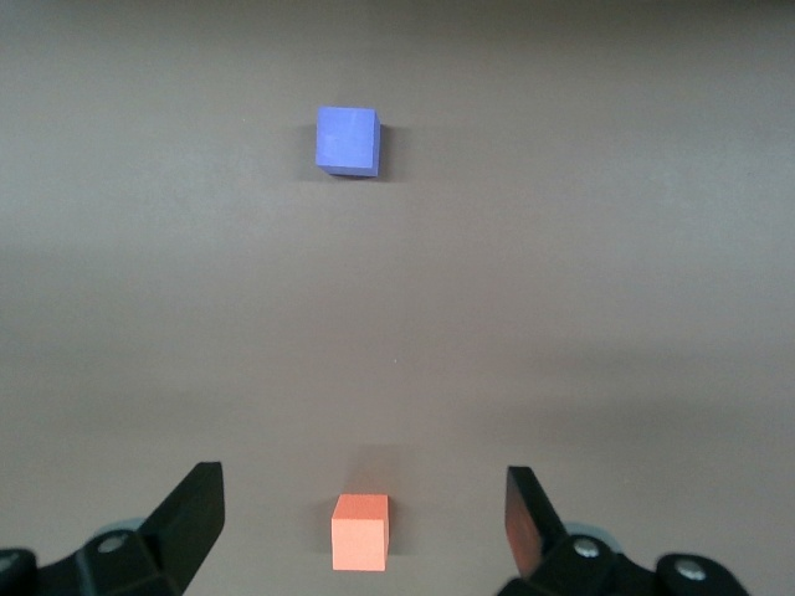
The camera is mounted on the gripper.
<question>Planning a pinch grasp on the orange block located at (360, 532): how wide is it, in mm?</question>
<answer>About 67 mm</answer>
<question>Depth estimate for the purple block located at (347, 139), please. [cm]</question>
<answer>About 49.3 cm</answer>
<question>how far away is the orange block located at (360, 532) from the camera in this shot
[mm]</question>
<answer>About 547 mm</answer>
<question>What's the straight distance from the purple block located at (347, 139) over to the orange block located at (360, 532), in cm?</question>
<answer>About 43.4 cm</answer>
